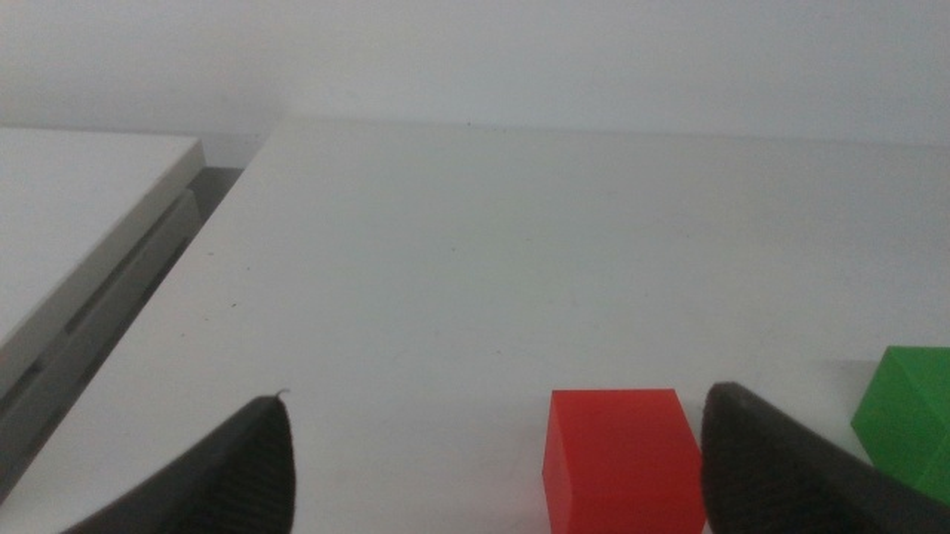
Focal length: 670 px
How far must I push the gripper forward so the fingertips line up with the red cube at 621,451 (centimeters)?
10 cm

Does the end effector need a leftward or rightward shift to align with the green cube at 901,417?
right

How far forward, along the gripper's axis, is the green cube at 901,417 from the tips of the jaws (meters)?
0.14 m

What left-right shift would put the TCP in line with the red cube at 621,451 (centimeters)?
right 5 cm

